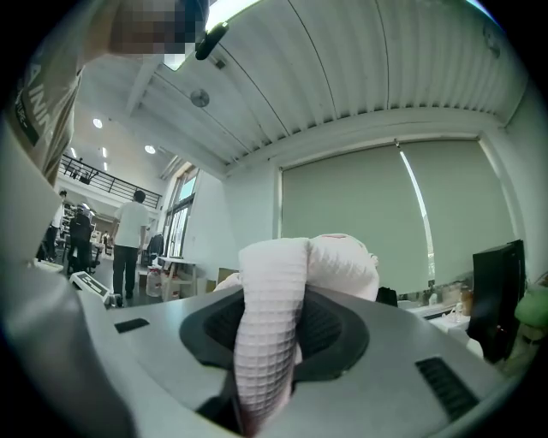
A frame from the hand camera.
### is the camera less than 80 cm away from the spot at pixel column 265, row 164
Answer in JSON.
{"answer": false}

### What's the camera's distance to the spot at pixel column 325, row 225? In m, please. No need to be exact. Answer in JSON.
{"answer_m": 1.51}

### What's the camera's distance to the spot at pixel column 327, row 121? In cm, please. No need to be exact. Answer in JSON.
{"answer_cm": 152}

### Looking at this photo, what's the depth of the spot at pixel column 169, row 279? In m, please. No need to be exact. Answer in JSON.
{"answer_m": 1.50}

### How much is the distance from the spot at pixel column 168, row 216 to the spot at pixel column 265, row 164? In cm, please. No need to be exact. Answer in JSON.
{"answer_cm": 555}

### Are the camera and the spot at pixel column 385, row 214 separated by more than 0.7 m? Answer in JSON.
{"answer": true}

